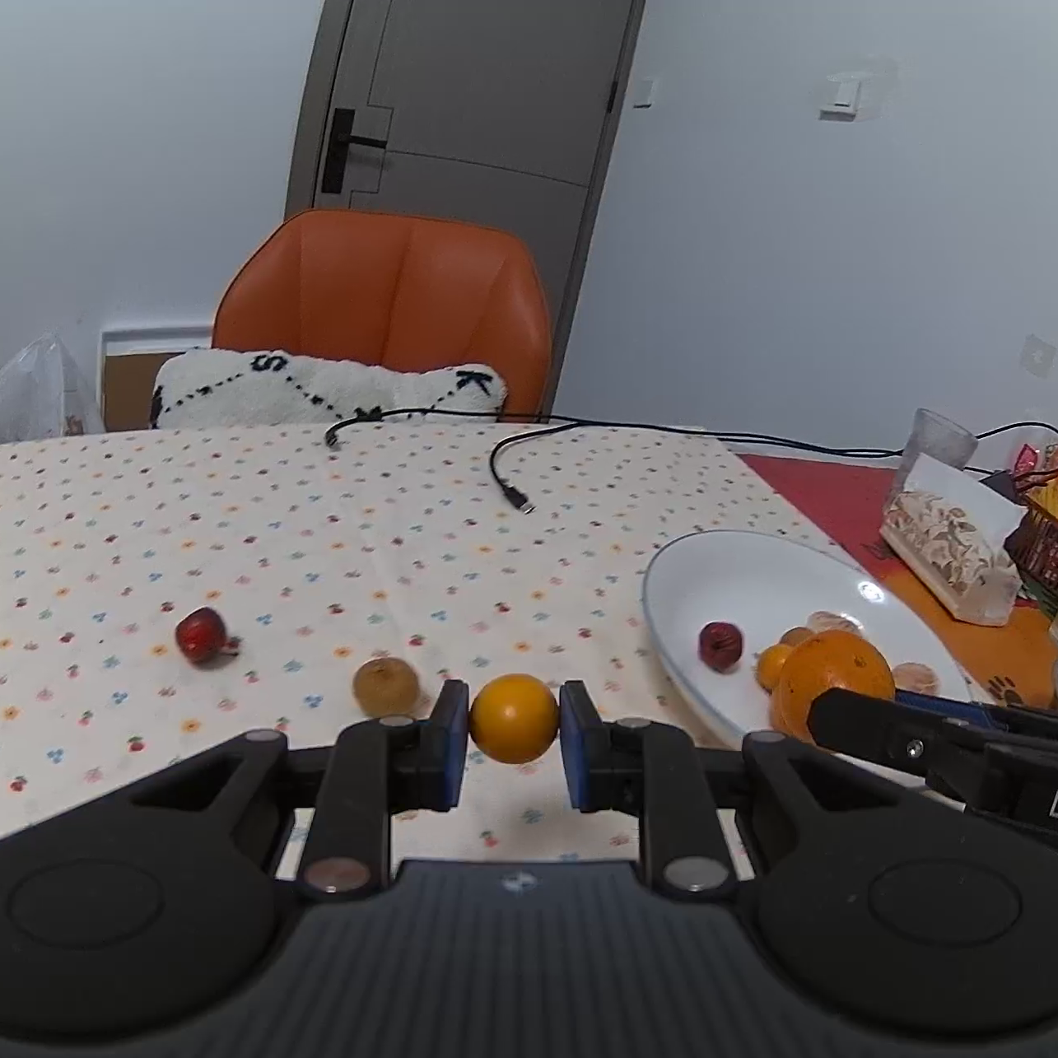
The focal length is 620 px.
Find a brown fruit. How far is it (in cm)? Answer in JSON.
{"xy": [383, 687], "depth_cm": 24.1}
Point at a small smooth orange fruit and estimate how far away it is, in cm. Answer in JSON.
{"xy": [514, 714], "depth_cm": 13.6}
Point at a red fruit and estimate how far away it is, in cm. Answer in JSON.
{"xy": [202, 634], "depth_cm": 24.2}
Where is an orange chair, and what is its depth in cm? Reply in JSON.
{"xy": [393, 295], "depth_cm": 84.0}
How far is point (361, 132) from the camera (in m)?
1.29
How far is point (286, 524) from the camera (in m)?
0.36
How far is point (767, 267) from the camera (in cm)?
110.6
